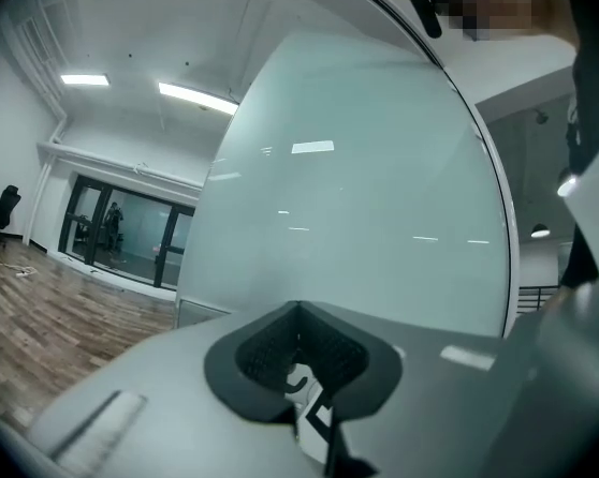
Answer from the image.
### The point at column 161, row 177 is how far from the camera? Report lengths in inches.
Somewhere near 77.2 in.

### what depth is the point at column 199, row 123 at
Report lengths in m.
I'd say 2.024 m.

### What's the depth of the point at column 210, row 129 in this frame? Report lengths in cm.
Somewhere near 218.5 cm.

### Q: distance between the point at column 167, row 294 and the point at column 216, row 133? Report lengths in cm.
283.4 cm or so.

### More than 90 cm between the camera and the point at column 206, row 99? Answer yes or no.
yes

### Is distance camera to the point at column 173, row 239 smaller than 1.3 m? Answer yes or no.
no

